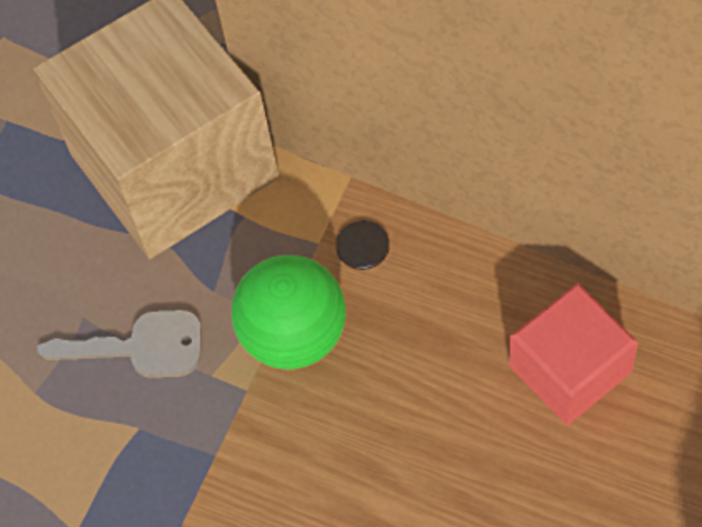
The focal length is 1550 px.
What is the true 3D distance from the ball at [289, 312] to the key at [144, 347]? 6.6 cm
What's the depth to the key at [144, 347]? 55.8 cm
From where this photo was taken, how far away is the coin at [362, 245]? 57.2 cm
depth from camera for the ball at [289, 312] 52.1 cm
The block at [572, 354] — depth? 51.7 cm
What distance separates pixel [632, 341] from the camera? 51.8 cm
Tell me the distance from the viewpoint to pixel [532, 229]. 55.6 cm
At what distance from the camera does pixel [197, 115] appear? 53.7 cm
